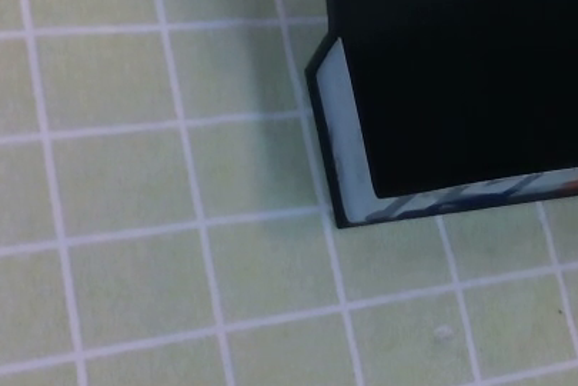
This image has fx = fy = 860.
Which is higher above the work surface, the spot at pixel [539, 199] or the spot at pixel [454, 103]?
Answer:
the spot at pixel [454, 103]
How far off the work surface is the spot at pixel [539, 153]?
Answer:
3.6cm
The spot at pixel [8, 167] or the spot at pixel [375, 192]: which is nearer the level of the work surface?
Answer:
the spot at pixel [8, 167]
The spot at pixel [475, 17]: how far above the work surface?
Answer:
4.1cm
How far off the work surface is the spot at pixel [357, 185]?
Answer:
2.1cm
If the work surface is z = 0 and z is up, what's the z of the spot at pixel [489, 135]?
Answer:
3.7cm
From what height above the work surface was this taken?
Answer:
30.8cm
